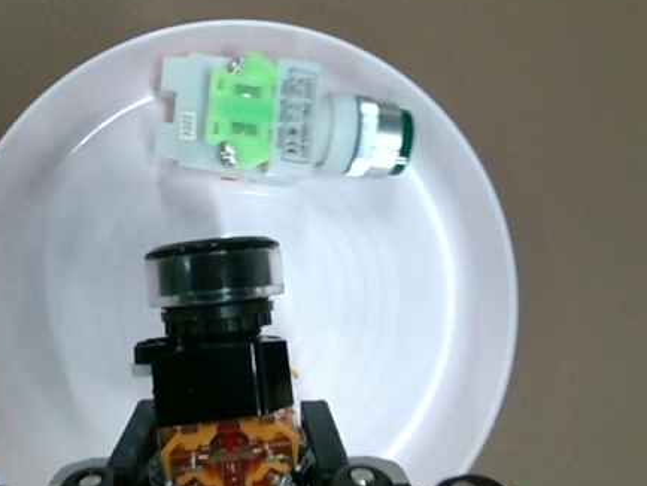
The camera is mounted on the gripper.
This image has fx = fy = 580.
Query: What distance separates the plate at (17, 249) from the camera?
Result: 17.2 cm.
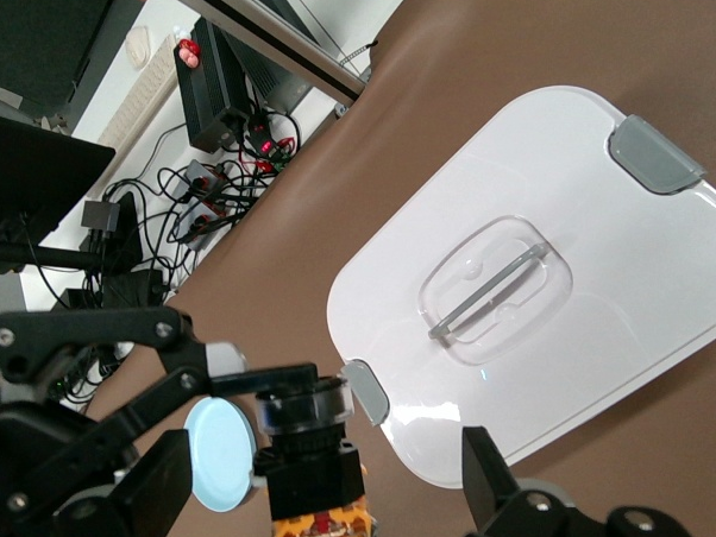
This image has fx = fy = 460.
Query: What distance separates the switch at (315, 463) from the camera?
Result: 13.9 cm.
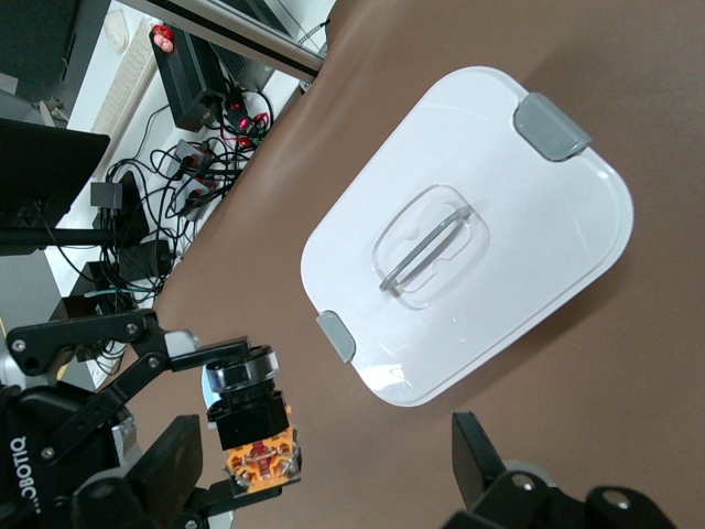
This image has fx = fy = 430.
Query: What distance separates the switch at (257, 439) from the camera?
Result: 18.7 cm.
